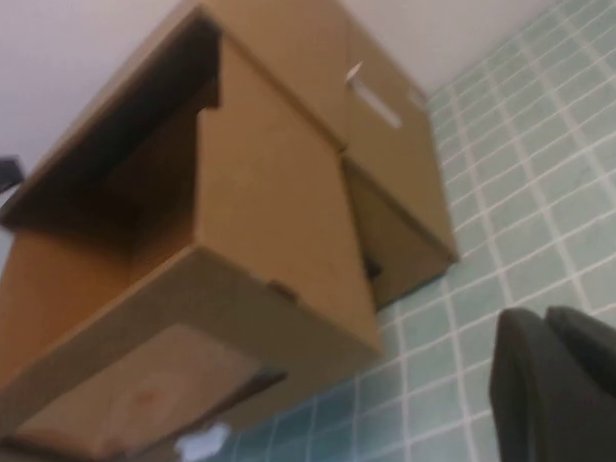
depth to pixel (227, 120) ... 32.6cm.
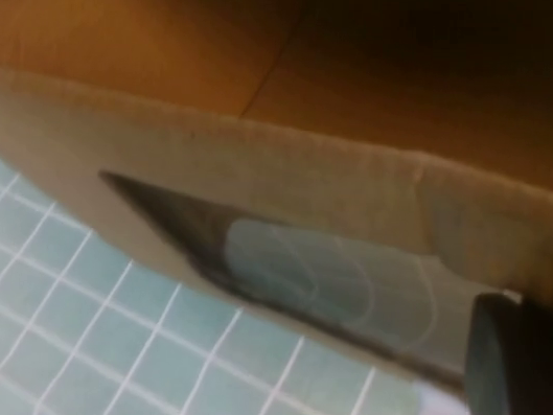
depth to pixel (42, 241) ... 49.7cm.
